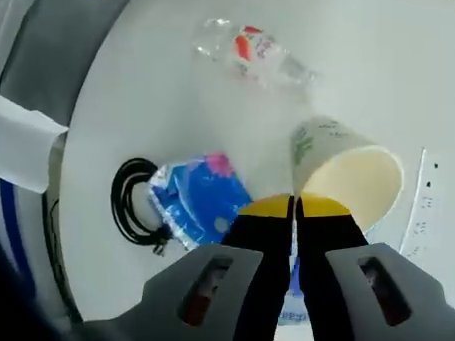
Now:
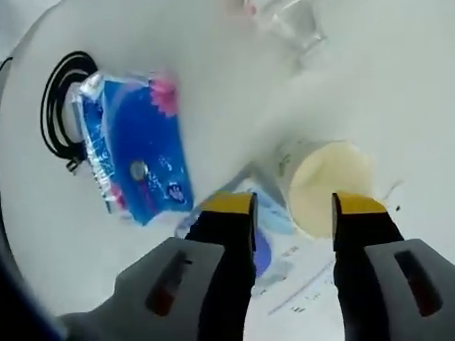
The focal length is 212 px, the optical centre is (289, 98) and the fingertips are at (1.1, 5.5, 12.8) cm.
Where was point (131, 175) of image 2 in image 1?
[217, 230]
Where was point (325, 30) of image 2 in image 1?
[311, 66]
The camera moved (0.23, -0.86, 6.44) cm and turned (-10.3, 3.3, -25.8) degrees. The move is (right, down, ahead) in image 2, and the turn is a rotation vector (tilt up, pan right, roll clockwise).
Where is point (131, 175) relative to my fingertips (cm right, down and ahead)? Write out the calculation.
Match in image 1: (217, 230)
Lens distortion: too large to triangulate
Depth ≈ 14.1 cm
Right of the camera ≈ -14.1 cm
Down from the camera ≈ 6.9 cm
From the fingertips = (right, down, depth) − fingertips = (-14.1, 6.9, 14.1) − (1.1, 5.5, 12.8) = (-15.2, 1.4, 1.3) cm
If I closed now, would that point be between the fingertips? no
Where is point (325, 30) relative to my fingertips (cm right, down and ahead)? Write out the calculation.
Match in image 1: (311, 66)
Lens distortion: small
Without the rotation = (311, 66) rotated by (10.3, -3.3, 25.8) degrees = (320, 38)
Parallax in y = 38 − 30 = 8 px, too small to triangulate
Depth ≈ 21.9 cm
Right of the camera ≈ 3.9 cm
Down from the camera ≈ -7.4 cm
From the fingertips = (right, down, depth) − fingertips = (3.9, -7.4, 21.9) − (1.1, 5.5, 12.8) = (2.8, -12.9, 9.1) cm
If I closed now, would that point be between the fingertips? no
